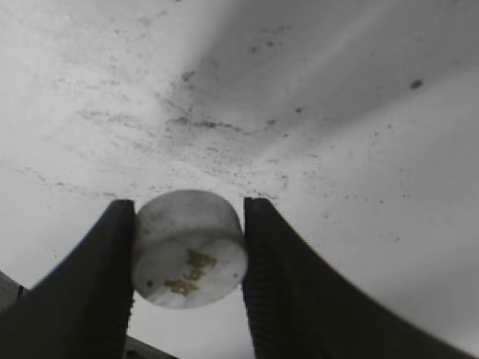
required jaw opening for the white-grey cap at <189, 253> (centimeters): 2.6
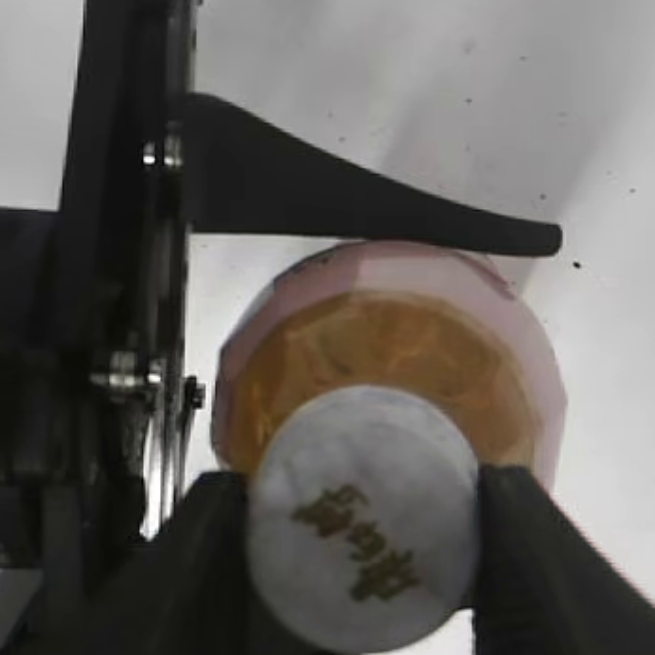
required jaw opening for the round grey-white cap at <365, 520> (centimeters): 2.7
